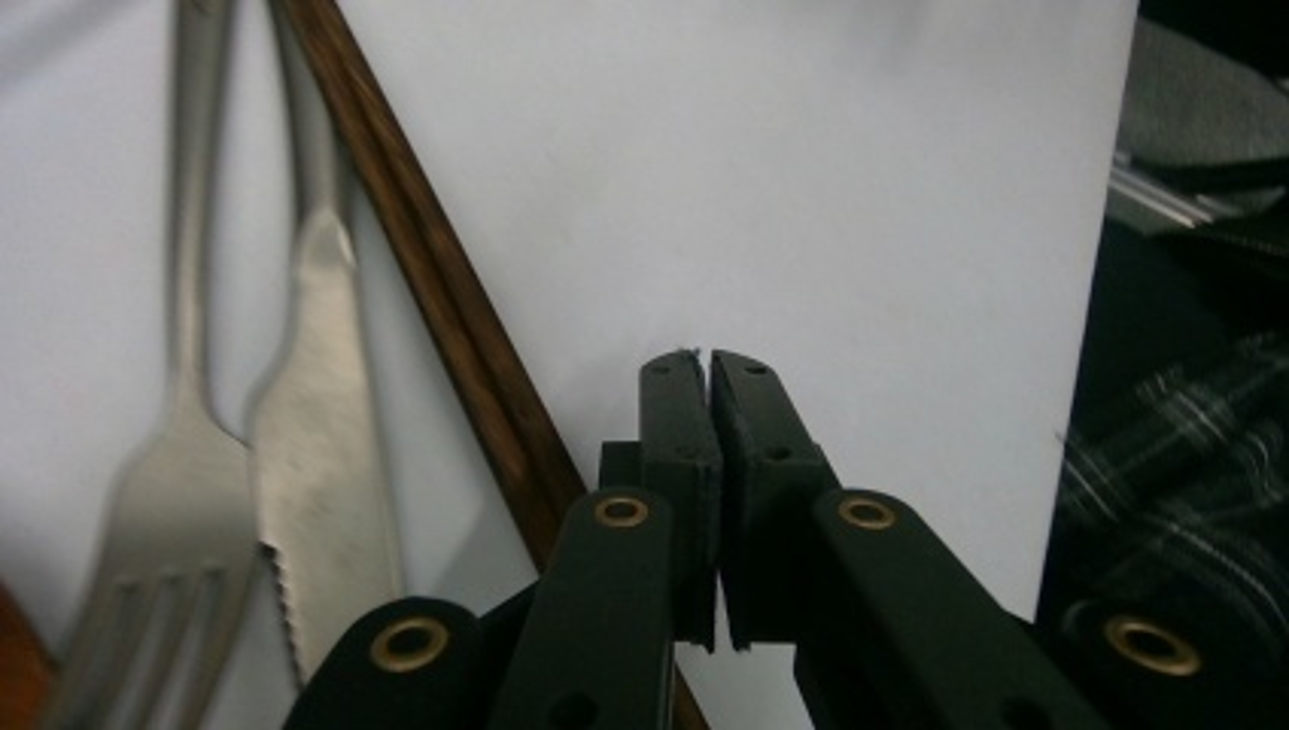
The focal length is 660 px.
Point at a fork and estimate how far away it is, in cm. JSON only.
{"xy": [162, 609], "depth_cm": 10.2}
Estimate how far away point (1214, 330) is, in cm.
28.3
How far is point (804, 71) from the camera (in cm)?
18.0
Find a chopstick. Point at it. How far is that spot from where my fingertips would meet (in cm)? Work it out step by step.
Where the fingertips would meet: at (700, 408), depth: about 11.4 cm
Chopstick: at (533, 472), depth: about 11.4 cm
Ahead = object depth - fingertip depth = 11.4 - 11.4 = 0.0 cm
Right of the fingertips: about -2.9 cm
Down from the fingertips: about 1.1 cm
Distance = sqrt(ahead^2 + right^2 + down^2) = sqrt(0.0^2 + (-2.9)^2 + 1.1^2) = 3.1 cm
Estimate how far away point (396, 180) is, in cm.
14.3
